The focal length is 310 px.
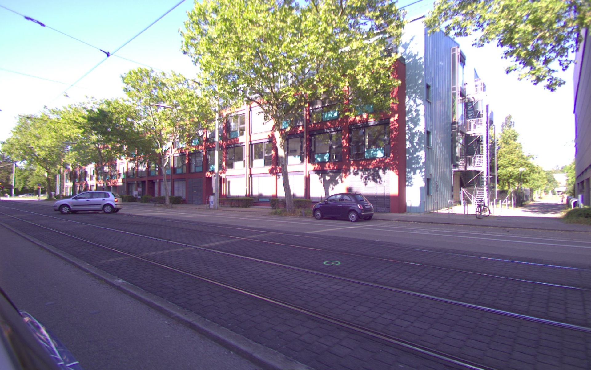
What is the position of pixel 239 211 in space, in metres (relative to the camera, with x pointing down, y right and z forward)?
(2.18, -4.13, 24.92)

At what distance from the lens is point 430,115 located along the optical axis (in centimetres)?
2174

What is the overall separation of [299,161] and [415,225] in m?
13.5

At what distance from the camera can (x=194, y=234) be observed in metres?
10.0

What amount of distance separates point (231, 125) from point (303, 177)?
456 inches

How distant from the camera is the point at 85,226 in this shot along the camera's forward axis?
42.2ft

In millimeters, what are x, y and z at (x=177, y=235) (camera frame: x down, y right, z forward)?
(1601, -3669, 9917)

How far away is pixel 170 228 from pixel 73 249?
4352 millimetres

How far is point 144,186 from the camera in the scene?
47.0 metres

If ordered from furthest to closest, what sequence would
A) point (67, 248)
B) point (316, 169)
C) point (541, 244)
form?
point (316, 169), point (541, 244), point (67, 248)

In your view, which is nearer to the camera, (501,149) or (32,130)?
(501,149)

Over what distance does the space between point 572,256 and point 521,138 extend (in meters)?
42.1

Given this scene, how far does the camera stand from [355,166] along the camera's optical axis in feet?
73.4

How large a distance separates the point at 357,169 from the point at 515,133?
32.3 metres

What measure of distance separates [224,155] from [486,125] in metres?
25.6

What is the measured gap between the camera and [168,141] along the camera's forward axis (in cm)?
3368

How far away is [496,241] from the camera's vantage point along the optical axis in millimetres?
9125

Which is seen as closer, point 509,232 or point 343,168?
point 509,232

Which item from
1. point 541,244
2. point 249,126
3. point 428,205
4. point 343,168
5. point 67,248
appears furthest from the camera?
point 249,126

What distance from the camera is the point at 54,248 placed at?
7.78m

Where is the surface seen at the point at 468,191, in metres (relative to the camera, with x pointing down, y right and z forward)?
(0.79, 18.79, 32.58)

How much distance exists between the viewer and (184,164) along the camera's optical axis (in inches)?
1642

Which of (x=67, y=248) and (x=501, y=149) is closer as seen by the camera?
(x=67, y=248)
